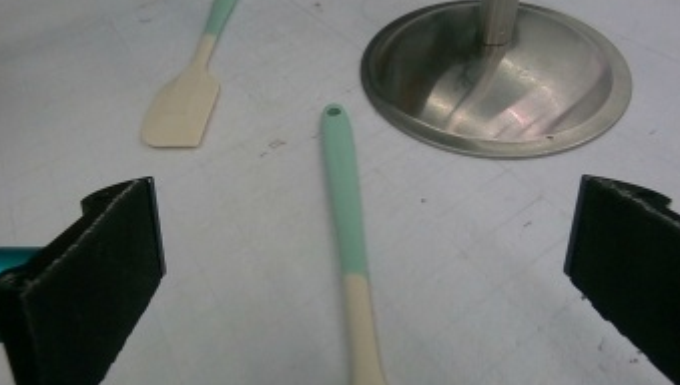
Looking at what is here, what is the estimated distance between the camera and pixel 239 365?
16.1 centimetres

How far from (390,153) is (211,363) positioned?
0.415ft

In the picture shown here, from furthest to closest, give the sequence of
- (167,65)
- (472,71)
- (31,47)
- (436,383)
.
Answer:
1. (31,47)
2. (167,65)
3. (472,71)
4. (436,383)

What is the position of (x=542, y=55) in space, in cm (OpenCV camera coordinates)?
(11.5, -7.9, 25.1)

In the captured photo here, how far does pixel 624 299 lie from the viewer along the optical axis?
76mm

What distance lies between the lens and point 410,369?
0.515 feet

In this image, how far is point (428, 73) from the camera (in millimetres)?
247

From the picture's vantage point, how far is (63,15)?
35.1cm

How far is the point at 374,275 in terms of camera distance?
0.18 m

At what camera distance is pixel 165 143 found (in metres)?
0.24

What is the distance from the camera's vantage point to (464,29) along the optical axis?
261 millimetres

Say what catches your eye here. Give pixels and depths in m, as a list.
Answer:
- teal-handled brush [342, 197]: 0.201 m

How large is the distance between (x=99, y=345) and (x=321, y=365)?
10.4 cm

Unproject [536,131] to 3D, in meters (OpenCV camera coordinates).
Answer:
(0.097, -0.030, 0.219)

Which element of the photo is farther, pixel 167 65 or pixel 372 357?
pixel 167 65

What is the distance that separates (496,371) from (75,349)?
0.446ft

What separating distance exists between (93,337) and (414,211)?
15.1cm

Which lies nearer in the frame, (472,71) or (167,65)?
(472,71)
